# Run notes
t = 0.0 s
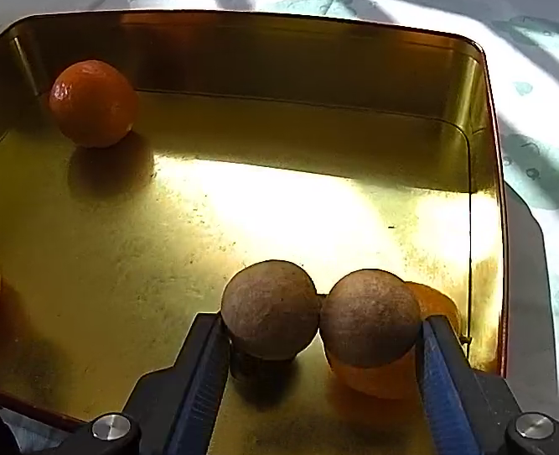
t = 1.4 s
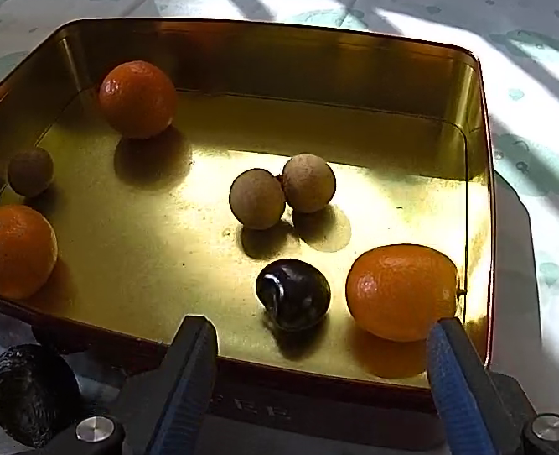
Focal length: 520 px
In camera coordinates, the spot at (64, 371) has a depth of 16.1 cm.
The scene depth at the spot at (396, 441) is 15.5 cm.
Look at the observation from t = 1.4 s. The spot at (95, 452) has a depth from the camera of 7.3 cm.
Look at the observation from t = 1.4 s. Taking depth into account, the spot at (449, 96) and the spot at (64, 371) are 21.7 cm apart.
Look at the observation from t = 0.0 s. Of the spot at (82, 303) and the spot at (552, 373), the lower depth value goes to the spot at (552, 373).
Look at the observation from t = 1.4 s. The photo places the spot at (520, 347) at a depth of 18.0 cm.
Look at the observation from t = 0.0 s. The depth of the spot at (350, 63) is 21.8 cm.
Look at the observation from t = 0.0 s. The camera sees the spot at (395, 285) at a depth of 11.4 cm.
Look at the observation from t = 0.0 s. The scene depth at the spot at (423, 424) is 14.7 cm.
